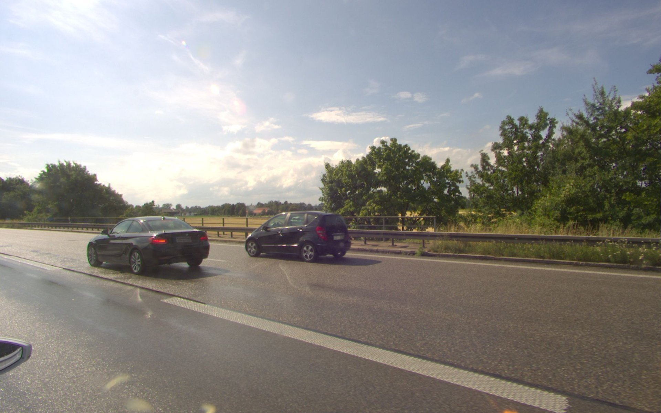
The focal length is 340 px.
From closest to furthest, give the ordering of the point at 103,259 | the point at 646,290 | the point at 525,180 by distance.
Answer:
the point at 646,290 < the point at 103,259 < the point at 525,180

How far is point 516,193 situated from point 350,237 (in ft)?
37.2

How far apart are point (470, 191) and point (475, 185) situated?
59cm

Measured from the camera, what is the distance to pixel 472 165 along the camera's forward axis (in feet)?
62.1

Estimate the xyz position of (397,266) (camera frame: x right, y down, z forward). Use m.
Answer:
(1.84, 1.45, 9.44)

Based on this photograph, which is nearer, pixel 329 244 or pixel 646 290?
pixel 646 290

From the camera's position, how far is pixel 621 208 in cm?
1352

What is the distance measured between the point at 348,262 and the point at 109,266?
700 cm

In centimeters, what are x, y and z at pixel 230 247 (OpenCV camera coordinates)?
(-457, 153, 1544)

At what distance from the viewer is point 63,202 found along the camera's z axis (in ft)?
155

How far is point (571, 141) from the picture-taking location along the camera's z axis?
1557 centimetres

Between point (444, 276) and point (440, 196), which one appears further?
point (440, 196)

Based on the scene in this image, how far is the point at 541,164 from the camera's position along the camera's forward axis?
640 inches

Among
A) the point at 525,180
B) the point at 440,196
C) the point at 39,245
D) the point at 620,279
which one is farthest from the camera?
the point at 440,196

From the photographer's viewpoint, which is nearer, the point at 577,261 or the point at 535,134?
the point at 577,261

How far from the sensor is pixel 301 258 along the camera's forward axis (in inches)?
450

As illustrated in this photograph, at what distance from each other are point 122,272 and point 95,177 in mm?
49949

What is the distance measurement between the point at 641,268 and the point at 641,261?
0.34m

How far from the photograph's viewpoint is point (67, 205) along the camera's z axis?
4786cm

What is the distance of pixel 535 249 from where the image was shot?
1068 centimetres

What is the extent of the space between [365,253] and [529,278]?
5989mm

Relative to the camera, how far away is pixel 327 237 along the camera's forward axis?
10.0 metres

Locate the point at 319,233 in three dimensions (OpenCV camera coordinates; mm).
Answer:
(-344, 590, 10117)
